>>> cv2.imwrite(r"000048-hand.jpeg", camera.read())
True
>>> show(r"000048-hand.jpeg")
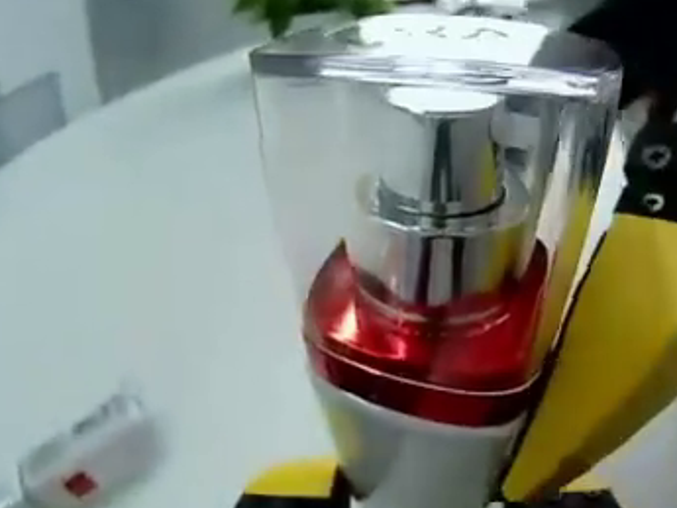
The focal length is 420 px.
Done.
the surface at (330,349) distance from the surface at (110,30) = 337.1 centimetres.
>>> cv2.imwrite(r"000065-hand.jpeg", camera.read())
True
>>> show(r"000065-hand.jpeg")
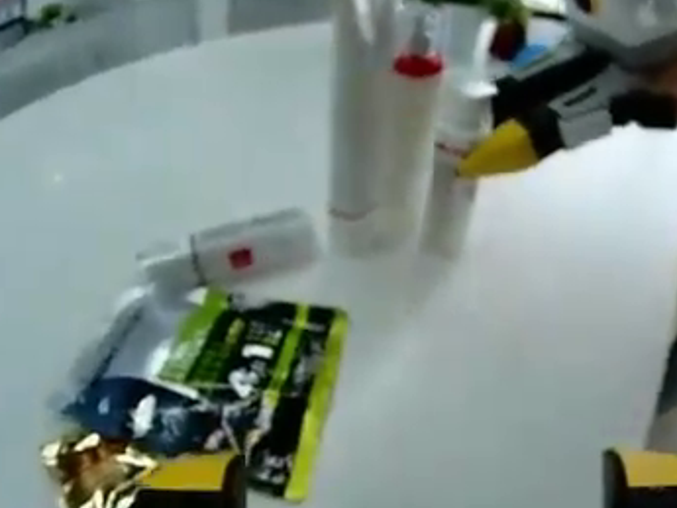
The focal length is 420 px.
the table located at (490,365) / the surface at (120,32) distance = 189.4 centimetres.
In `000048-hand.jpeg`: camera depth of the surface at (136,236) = 35.0 centimetres.
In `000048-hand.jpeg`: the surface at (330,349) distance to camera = 6.3 centimetres.
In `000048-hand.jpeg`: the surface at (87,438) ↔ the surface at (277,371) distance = 10.8 centimetres.
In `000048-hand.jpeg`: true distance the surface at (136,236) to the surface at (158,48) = 275.0 centimetres.
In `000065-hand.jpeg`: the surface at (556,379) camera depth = 20.9 centimetres.
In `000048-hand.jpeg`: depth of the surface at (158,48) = 244.3 centimetres.
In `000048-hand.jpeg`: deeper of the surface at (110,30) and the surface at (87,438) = The surface at (110,30).
